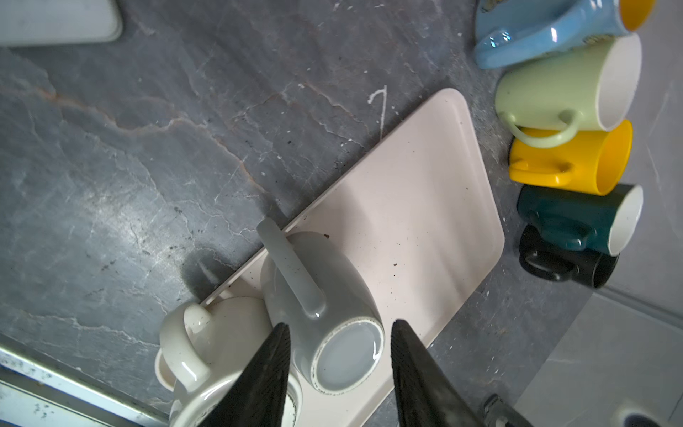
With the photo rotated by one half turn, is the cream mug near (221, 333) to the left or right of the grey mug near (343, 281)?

right

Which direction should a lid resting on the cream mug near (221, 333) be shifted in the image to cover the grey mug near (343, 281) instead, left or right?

right

